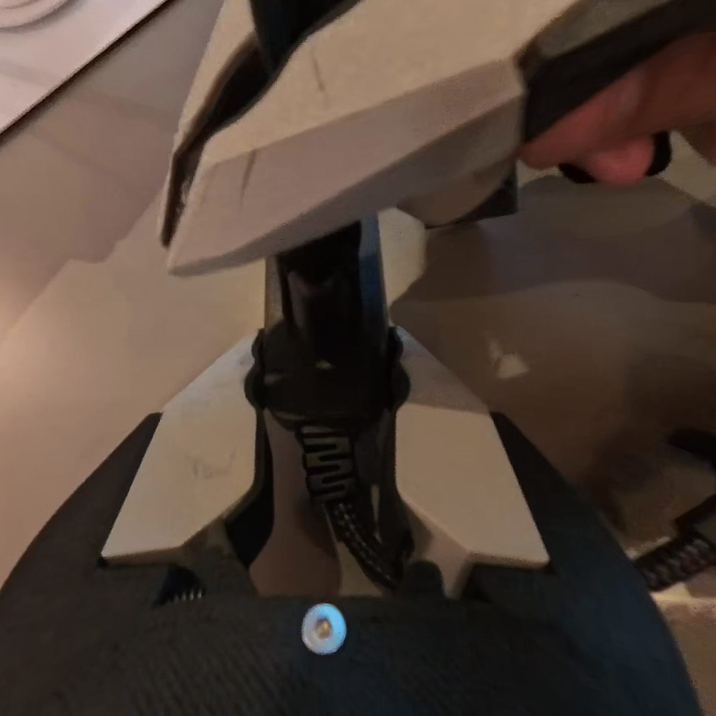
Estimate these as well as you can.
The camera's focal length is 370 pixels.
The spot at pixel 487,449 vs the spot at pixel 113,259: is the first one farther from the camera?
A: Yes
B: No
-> B
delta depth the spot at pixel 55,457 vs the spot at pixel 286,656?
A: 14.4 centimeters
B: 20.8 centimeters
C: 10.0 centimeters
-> C
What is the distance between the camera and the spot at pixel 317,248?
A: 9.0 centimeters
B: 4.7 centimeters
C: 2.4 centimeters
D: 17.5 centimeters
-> A
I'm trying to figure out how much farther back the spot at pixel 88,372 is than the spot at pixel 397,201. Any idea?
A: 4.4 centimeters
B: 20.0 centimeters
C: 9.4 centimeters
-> C
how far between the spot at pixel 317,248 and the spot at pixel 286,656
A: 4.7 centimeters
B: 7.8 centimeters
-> B
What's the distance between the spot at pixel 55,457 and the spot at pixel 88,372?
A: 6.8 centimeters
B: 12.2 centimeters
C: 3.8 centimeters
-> C
